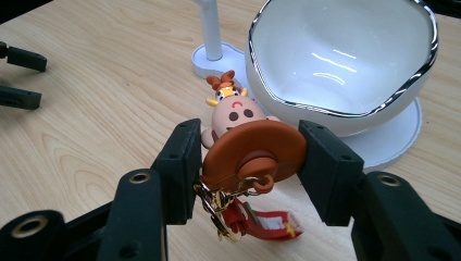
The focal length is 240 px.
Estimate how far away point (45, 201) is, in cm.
21.4
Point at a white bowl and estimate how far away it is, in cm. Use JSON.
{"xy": [339, 53], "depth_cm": 23.2}
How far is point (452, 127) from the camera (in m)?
0.226
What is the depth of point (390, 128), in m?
0.215
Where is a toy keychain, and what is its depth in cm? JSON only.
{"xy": [257, 147], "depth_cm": 8.3}
